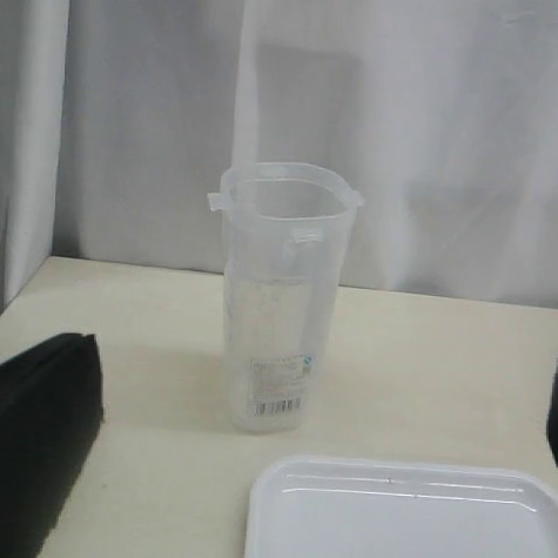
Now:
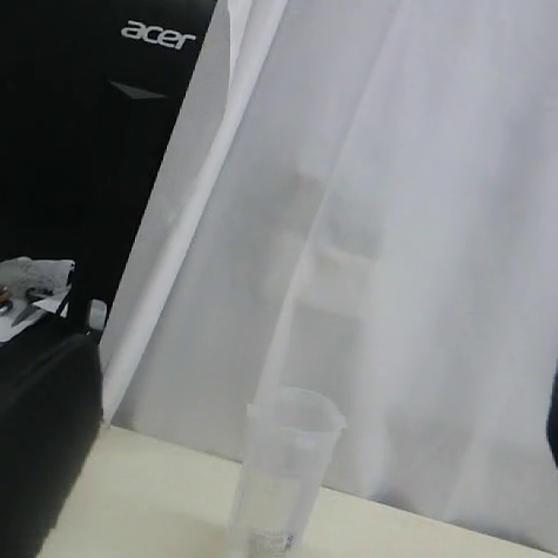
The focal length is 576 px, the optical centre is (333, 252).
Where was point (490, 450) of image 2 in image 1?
[546, 209]
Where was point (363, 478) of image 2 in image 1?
[387, 269]
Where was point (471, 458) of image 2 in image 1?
[522, 223]
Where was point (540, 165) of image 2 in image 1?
out of view
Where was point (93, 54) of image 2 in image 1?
out of view
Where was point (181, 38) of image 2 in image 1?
out of view
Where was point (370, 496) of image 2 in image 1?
[395, 287]
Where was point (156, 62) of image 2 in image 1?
out of view
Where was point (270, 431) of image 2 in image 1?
[250, 224]
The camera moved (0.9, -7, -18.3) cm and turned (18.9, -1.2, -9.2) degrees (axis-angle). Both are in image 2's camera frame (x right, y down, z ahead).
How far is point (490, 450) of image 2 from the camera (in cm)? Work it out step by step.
Same point in image 1: (546, 209)
Lens distortion: small
Without the rotation = (546, 209) rotated by (-18.9, 1.2, 9.2) degrees = (557, 440)
Parallax in x = 557 − 490 = 67 px
Pixels from centre = 557 − 333 = 224 px
Depth = (focal length × move right − pixels from centre × move ahead) / parallax = (576 × 0.9 − 224 × (-18.3)) / 67 = (518.4 − (-4099.2)) / 67 = 4617.6 / 67 = 68.9 cm
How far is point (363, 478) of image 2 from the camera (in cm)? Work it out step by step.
Same point in image 1: (387, 269)
Lens distortion: small
Without the rotation = (387, 269) rotated by (-18.9, 1.2, 9.2) degrees = (384, 478)
Parallax in x = 384 − 363 = 21 px
Pixels from centre = 384 − 333 = 51 px
Depth = (focal length × move right − pixels from centre × move ahead) / parallax = (576 × 0.9 − 51 × (-18.3)) / 21 = (518.4 − (-933.3)) / 21 = 1451.7 / 21 = 69.1 cm
